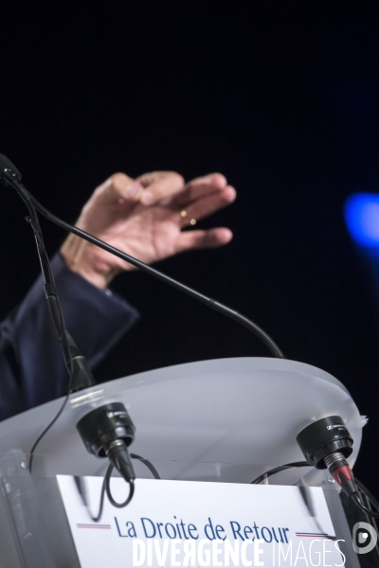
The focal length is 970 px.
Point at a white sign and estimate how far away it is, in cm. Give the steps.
Location: (200, 523)
Endpoints: (69, 521), (333, 532)
Span in pixels = sqrt((333 - 69)^2 + (532 - 521)^2) = 264 px
True span: about 33.0 cm
Distance = focal length * true span / span in pixels = 970 * 33.0 / 264 = 121.2 cm
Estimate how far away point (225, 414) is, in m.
1.275
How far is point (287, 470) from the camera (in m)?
1.373
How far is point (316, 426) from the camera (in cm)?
132.8
